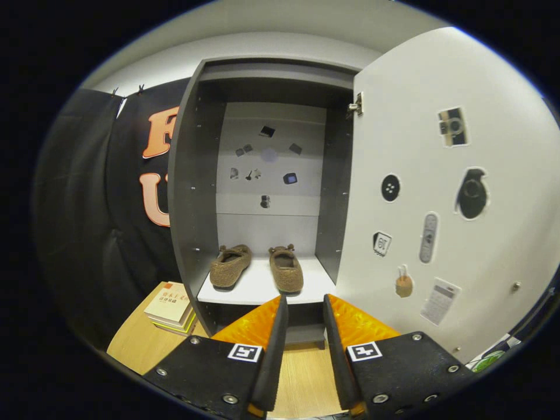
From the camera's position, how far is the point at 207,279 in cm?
45.3

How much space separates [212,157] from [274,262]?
0.384 metres

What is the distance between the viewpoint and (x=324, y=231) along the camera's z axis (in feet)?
1.905

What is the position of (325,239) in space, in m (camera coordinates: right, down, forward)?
(0.137, 0.102, 0.557)

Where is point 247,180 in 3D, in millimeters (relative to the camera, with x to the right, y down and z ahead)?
(-109, -110, 613)

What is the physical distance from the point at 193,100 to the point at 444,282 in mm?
514

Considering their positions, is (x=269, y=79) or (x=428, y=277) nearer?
(x=428, y=277)

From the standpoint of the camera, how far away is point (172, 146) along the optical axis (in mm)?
286

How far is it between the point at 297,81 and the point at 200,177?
352 mm

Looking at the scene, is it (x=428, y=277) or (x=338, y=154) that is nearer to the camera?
(x=428, y=277)

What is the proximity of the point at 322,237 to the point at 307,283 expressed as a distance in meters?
0.184

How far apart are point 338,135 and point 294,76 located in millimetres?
221

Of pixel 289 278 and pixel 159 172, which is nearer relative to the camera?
pixel 289 278

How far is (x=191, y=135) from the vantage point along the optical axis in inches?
13.55

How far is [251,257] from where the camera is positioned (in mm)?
629

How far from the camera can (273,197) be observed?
0.628 m

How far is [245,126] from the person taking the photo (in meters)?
0.581

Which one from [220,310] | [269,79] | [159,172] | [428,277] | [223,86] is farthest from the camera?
[159,172]

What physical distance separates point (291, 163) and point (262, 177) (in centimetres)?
10.9

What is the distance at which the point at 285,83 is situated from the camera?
364 mm

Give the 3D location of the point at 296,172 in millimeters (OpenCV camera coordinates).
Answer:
(51, -144, 623)

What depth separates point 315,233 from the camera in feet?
2.151

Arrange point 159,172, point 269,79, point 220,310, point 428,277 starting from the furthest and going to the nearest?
point 159,172, point 220,310, point 269,79, point 428,277
